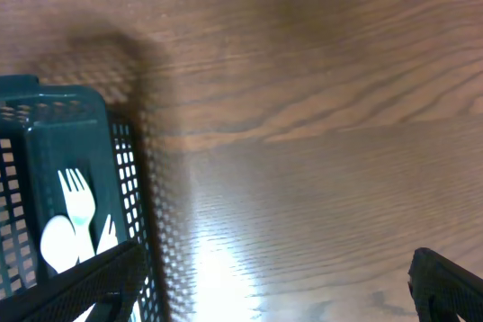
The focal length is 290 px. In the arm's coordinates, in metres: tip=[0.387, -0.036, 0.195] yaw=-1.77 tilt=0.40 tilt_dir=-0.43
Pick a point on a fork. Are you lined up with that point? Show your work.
Fork: at (81, 206)
Going straight down, the gripper lands at: (256, 187)
Error right in the picture ~ -0.168 m
Error up in the picture ~ -0.017 m
Picture right, in the arm's axes = (cos(yaw), sin(yaw)) = (cos(-1.77), sin(-1.77)) = (-0.198, -0.980)
Picture up, in the arm's axes = (-sin(yaw), cos(yaw)) = (0.980, -0.198)
Move = error right * picture right + error up * picture up = -0.168 * (-0.198, -0.980) + (-0.017) * (0.980, -0.198) = (0.017, 0.168) m
New position = tip + move = (0.387, -0.036) + (0.017, 0.168) = (0.404, 0.132) m
Length of the move = sqrt(0.017**2 + 0.168**2) = 0.169 m
Lined up (within 0.02 m)? 0.169 >= 0.02, so no
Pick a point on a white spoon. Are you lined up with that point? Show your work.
White spoon: at (58, 244)
Going straight down, the gripper lands at: (256, 187)
Error right in the picture ~ -0.187 m
Error up in the picture ~ -0.052 m
Picture right, in the arm's axes = (cos(yaw), sin(yaw)) = (cos(-1.77), sin(-1.77)) = (-0.198, -0.980)
Picture up, in the arm's axes = (-sin(yaw), cos(yaw)) = (0.980, -0.198)
Move = error right * picture right + error up * picture up = -0.187 * (-0.198, -0.980) + (-0.052) * (0.980, -0.198) = (-0.014, 0.194) m
New position = tip + move = (0.387, -0.036) + (-0.014, 0.194) = (0.373, 0.158) m
Length of the move = sqrt((-0.014)**2 + 0.194**2) = 0.195 m
Lined up (within 0.02 m)? 0.195 >= 0.02, so no
